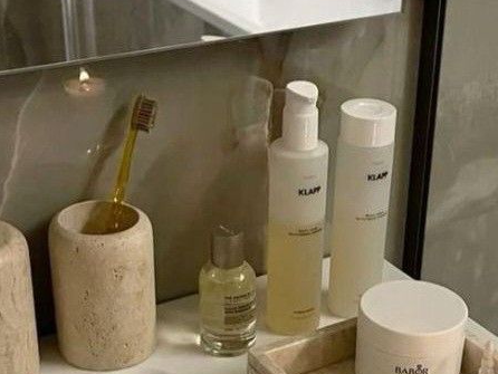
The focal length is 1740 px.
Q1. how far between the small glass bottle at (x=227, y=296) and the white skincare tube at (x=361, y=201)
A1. 11.7 cm

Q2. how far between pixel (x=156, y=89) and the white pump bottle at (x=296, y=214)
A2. 12.8 cm

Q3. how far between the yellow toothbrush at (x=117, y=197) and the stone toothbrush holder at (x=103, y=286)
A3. 6.6 cm

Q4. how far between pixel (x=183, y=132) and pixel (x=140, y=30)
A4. 9.7 cm

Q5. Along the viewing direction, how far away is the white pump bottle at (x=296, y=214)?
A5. 120.3 cm

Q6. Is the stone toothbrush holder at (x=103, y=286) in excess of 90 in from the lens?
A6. no

